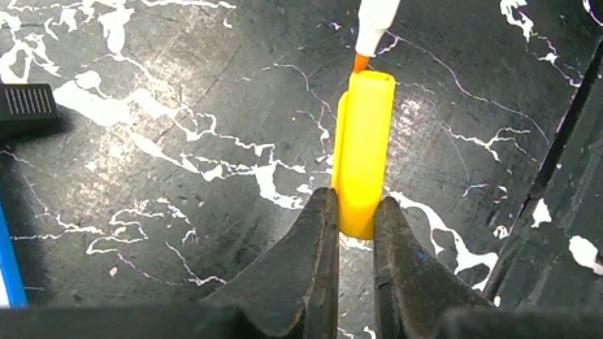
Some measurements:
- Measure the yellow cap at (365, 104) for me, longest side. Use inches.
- 1.6 inches.
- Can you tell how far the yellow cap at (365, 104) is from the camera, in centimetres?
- 13.3 centimetres.
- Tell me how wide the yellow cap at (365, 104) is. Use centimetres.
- 1.3 centimetres.
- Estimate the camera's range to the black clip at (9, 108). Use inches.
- 7.1 inches.
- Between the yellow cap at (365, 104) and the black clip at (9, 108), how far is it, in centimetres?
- 12.4 centimetres.
